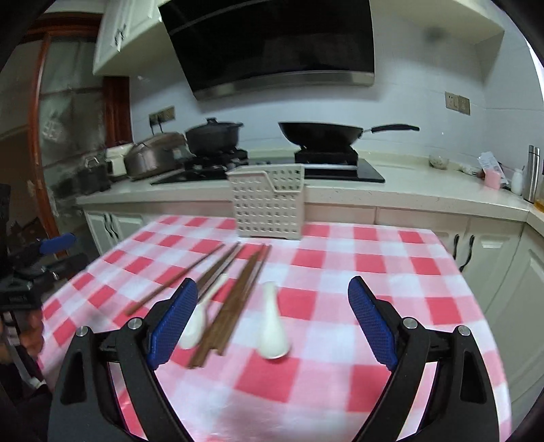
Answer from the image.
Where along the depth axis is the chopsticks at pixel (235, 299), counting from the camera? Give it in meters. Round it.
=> 0.28 meters
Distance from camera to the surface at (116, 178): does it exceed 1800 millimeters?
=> No
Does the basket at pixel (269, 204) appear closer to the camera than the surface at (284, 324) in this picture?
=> No
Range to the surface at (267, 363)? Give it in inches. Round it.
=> 8 inches
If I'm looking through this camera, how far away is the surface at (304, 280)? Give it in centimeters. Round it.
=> 32 centimeters
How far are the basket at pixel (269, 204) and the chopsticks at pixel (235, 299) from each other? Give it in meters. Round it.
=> 0.21 meters
